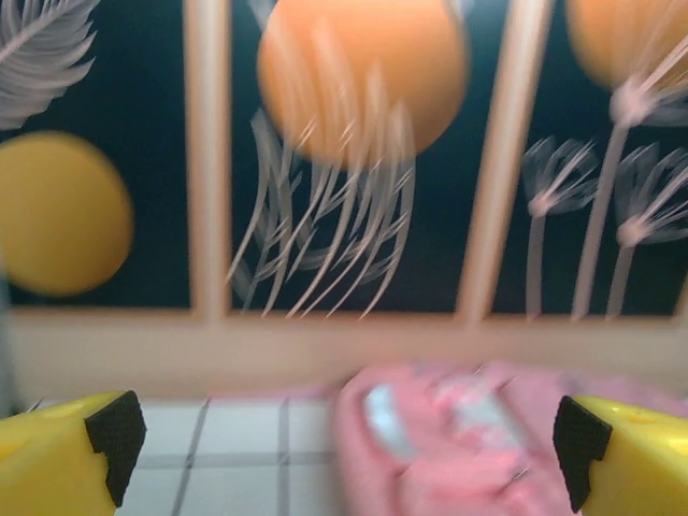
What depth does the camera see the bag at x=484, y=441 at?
I'd estimate 42.5 cm.
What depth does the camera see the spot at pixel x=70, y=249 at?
I'd estimate 49.3 cm.
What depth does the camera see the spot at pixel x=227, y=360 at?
I'd estimate 55.6 cm.
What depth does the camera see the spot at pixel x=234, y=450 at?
I'd estimate 47.1 cm.
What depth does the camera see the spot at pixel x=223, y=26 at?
I'd estimate 44.2 cm.
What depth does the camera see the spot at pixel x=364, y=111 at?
I'd estimate 48.8 cm.
